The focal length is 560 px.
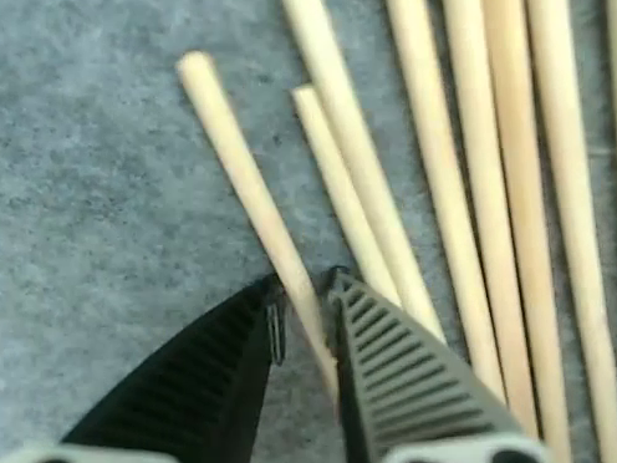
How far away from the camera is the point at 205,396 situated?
94 millimetres

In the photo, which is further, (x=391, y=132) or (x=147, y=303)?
(x=147, y=303)

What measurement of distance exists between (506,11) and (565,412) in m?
0.091

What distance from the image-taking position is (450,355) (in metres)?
0.095

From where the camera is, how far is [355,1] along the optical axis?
8.8cm

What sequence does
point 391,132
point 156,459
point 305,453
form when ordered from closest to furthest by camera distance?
point 156,459
point 391,132
point 305,453

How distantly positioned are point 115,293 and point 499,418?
0.268 feet

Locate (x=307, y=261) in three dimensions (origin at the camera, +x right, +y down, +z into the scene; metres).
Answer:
(0.000, 0.006, 0.115)

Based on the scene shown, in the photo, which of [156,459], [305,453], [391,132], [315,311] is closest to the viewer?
[156,459]

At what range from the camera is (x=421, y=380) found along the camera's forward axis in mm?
90

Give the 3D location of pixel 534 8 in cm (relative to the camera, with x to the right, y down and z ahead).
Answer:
(3.4, -3.4, 8.4)

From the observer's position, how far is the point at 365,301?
0.109m

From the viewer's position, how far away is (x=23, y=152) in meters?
0.106

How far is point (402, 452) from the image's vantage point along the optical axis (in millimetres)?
74

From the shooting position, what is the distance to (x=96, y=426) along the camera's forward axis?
85mm

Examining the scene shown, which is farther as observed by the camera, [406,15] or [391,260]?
[391,260]

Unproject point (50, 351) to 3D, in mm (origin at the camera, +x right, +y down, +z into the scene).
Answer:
(-61, 28, 133)

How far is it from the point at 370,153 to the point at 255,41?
2.8cm

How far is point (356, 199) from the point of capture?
104 mm

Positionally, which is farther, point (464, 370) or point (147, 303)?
point (147, 303)

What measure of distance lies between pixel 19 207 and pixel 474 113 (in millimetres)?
89

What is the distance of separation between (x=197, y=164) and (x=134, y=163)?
1.2 cm

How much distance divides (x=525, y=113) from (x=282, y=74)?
41 millimetres
